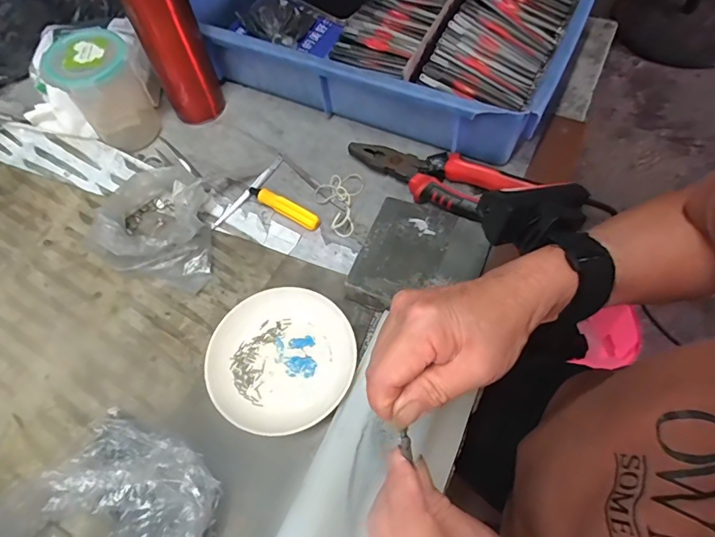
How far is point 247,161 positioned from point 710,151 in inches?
54.53

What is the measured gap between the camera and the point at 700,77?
1.467m

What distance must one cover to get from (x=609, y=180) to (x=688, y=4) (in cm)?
105.4

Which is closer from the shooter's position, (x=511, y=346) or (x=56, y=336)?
(x=511, y=346)

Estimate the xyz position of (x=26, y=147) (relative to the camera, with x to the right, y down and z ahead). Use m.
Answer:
(-0.377, -0.137, 0.533)

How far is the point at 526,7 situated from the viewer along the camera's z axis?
520mm

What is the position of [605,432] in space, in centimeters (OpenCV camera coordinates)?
(15.0, 10.0, 28.4)

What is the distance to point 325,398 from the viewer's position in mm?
367

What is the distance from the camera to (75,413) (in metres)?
0.382

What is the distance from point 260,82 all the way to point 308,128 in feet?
0.292

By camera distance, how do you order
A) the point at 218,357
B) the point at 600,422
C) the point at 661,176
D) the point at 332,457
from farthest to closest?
the point at 661,176 → the point at 218,357 → the point at 332,457 → the point at 600,422

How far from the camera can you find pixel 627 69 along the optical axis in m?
1.524

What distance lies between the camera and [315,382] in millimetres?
376

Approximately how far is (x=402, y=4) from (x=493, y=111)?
273mm

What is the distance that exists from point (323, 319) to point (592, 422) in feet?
0.690

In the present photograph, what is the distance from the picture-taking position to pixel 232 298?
16.78 inches

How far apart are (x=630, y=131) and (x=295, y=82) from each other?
1.237 meters

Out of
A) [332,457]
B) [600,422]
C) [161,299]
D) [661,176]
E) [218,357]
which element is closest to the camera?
[600,422]

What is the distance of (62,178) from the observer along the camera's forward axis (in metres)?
0.508

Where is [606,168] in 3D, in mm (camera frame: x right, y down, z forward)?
(695, -277, 1305)

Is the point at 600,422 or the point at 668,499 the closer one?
the point at 668,499

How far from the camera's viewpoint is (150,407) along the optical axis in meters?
0.381

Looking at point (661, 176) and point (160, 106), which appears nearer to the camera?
point (160, 106)
